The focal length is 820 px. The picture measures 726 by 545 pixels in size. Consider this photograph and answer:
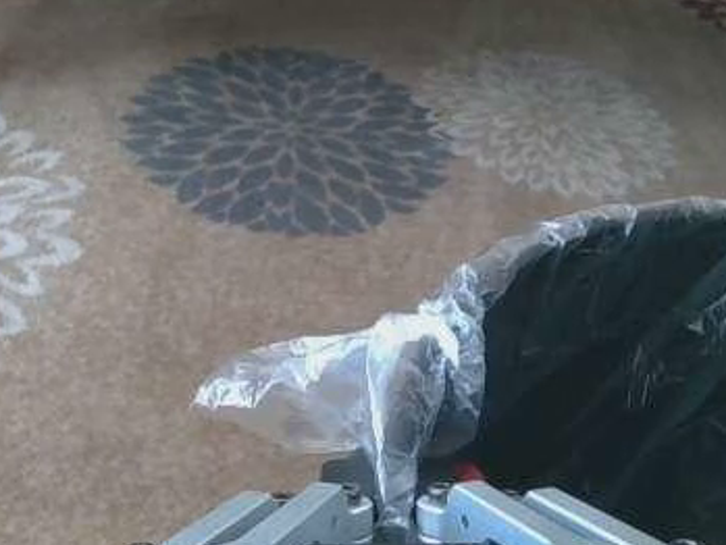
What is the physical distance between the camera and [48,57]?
3.274 feet

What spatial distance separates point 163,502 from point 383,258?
1.104 ft

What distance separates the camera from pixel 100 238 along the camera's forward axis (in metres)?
0.786

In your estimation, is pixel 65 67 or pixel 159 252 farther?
pixel 65 67

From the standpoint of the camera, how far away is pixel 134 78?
99.2 centimetres

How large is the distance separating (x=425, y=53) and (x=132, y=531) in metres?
0.790

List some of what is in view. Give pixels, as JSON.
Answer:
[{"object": "liner", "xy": [360, 387]}]

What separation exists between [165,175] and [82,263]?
0.155 metres

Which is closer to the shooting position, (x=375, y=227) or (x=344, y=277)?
(x=344, y=277)

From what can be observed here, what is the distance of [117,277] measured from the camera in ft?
2.464

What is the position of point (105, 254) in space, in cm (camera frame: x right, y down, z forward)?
(-24.5, -1.6, 77.1)

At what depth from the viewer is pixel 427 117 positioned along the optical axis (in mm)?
1025

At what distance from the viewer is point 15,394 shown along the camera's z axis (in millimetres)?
644

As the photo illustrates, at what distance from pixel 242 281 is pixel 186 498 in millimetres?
234

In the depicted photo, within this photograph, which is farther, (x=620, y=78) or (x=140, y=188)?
(x=620, y=78)

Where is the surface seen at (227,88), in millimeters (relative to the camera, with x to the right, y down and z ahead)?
(-166, -226, 1007)

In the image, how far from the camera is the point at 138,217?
0.814 metres

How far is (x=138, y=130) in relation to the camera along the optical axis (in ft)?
3.018
